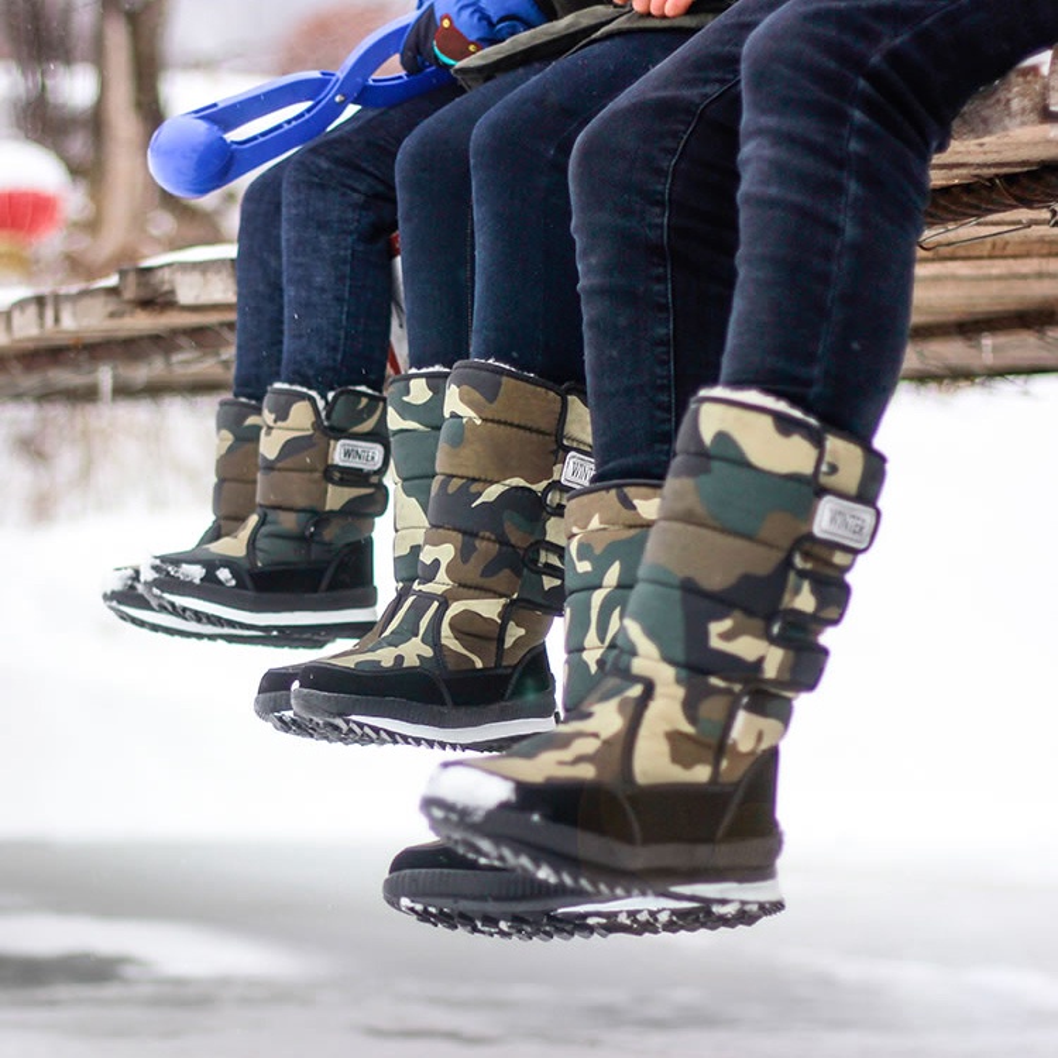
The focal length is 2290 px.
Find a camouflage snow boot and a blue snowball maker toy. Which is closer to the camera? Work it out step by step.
Camouflage snow boot: pixel (689, 677), depth: about 154.9 cm
Blue snowball maker toy: pixel (322, 96), depth: about 225.9 cm
Depths: 154.9 < 225.9
Closer: camouflage snow boot
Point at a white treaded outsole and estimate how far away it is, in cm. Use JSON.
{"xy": [272, 615], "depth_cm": 228.6}
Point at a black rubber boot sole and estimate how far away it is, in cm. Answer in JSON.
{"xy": [546, 907], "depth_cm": 160.6}
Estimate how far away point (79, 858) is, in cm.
267.9
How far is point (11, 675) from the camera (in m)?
3.38
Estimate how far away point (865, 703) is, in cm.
293.8
